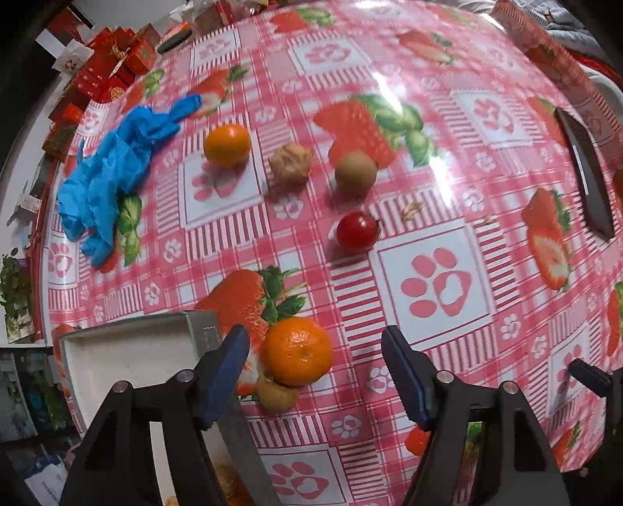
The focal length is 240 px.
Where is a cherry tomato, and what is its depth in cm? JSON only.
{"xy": [358, 232], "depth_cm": 12.7}
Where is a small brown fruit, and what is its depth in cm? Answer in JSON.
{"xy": [355, 171], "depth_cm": 13.0}
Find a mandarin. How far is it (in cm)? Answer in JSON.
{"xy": [297, 355], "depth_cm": 11.1}
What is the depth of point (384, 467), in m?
0.119
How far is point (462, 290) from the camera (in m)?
0.131
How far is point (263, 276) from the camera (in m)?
0.151
